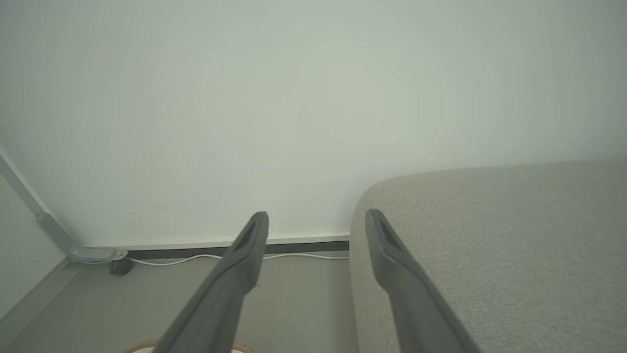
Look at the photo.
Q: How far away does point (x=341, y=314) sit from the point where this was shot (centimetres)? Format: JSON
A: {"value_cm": 63.2}
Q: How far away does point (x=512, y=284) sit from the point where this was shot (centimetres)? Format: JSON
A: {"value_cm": 24.8}
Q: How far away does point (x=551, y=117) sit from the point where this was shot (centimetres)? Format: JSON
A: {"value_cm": 55.5}
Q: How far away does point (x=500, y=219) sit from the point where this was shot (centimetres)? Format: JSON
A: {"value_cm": 32.3}
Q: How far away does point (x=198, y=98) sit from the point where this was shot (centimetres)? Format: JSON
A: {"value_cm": 56.8}
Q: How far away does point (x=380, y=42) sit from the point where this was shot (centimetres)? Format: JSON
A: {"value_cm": 49.3}
